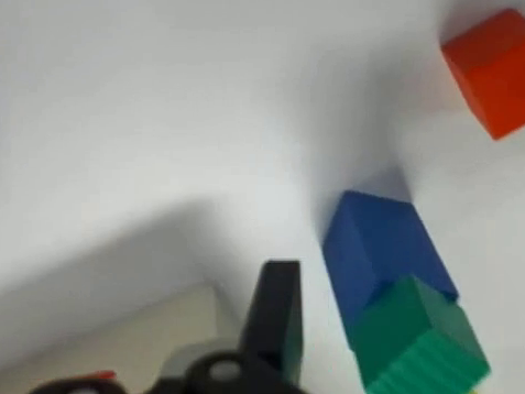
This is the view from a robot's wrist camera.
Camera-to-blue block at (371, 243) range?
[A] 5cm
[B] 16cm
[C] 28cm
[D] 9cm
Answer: [C]
